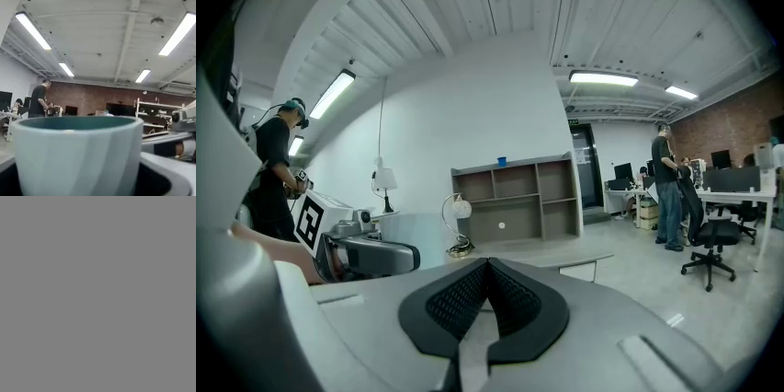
Which one is more distant from the lens: point [71, 70] or the cup at [77, 185]?
The farther one is point [71, 70].

Please report how much more distance separates the camera from point [34, 17] than from point [7, 6].
Roughly 1.09 metres.

What's the depth to point [18, 29]?
Point [18, 29] sits about 2.41 metres away.

What's the 3D distance point [128, 24] to the cup at [77, 185]?
I'd say 2.39 metres.

